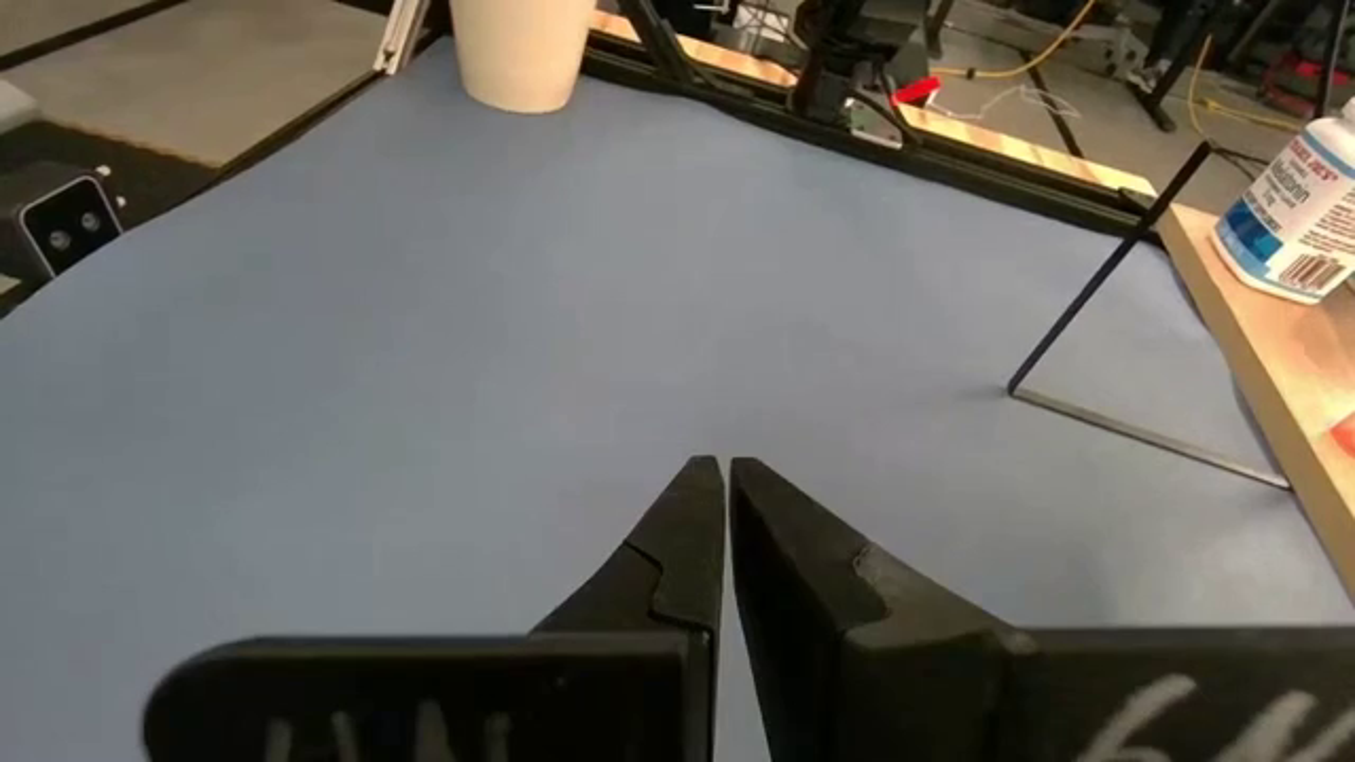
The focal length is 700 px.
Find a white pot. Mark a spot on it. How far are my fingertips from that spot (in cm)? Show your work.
Where the fingertips would meet: at (742, 500), depth: about 10.9 cm
White pot: at (519, 34), depth: about 53.0 cm
Ahead = object depth - fingertip depth = 53.0 - 10.9 = 42.1 cm
Right of the fingertips: about -12.9 cm
Down from the fingertips: about -28.5 cm
Distance = sqrt(ahead^2 + right^2 + down^2) = sqrt(42.1^2 + (-12.9)^2 + (-28.5)^2) = 52.5 cm
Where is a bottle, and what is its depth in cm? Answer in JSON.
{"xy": [1281, 236], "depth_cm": 28.9}
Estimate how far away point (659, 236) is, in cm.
49.7
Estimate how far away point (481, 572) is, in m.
0.290
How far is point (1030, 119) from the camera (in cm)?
336.4
